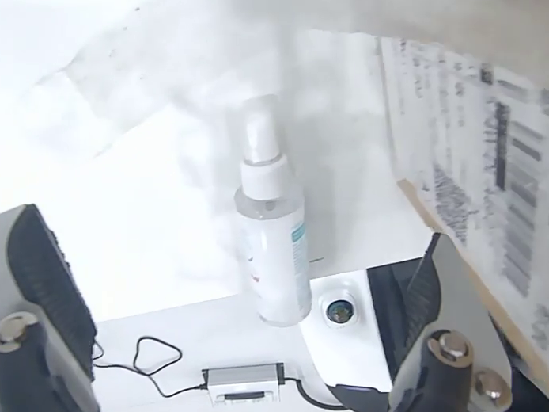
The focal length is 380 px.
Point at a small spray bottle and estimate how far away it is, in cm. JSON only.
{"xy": [272, 241], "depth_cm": 21.0}
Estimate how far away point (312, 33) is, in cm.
18.5
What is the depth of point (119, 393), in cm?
134.6
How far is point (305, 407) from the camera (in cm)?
134.5
